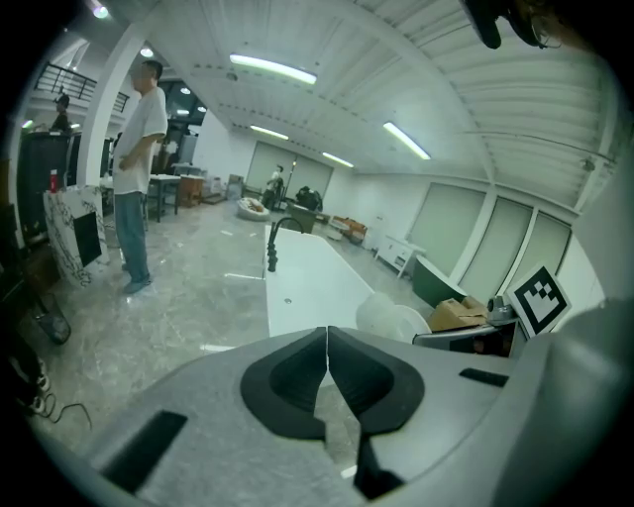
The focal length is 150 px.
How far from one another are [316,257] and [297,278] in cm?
41.2

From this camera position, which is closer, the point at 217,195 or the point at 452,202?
the point at 452,202

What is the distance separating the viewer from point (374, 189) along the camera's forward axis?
5046 mm

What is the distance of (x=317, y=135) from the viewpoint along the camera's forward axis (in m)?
3.89

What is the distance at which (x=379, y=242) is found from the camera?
449.6cm

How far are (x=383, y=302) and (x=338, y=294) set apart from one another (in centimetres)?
66.9

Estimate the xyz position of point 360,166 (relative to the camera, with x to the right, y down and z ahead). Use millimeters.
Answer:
(1535, -3451, 5330)

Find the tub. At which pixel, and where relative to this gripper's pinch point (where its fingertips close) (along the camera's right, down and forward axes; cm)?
[308,288], offset (-7.8, 14.0, 70.8)

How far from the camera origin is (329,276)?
1029mm

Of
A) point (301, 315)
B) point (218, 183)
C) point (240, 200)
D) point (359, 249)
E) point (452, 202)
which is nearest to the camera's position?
point (301, 315)

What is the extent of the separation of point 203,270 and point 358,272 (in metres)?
2.42

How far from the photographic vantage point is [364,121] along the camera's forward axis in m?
2.46

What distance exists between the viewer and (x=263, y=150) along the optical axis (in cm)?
515.8

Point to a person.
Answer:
(140, 169)

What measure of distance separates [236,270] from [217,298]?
1.651 ft

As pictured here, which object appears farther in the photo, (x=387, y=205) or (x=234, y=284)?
(x=387, y=205)

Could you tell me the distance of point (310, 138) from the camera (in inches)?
167.69

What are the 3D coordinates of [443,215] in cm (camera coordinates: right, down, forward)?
(293.6, -93.2, 296.1)

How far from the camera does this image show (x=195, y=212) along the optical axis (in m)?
2.81
